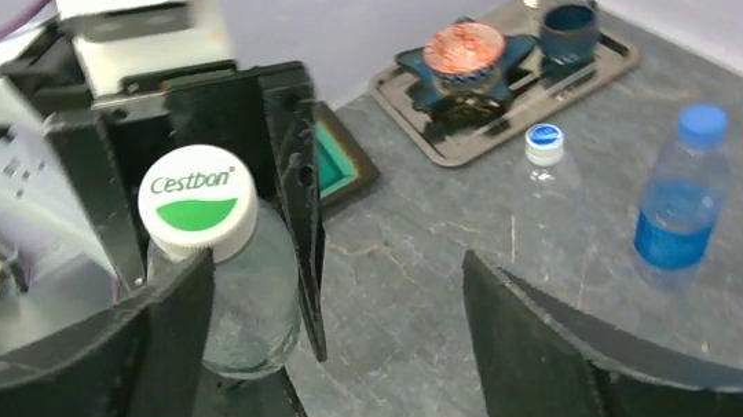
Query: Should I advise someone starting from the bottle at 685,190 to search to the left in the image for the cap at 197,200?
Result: yes
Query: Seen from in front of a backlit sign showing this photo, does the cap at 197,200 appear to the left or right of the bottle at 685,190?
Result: left
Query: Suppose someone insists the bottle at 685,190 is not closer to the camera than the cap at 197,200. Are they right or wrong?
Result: right
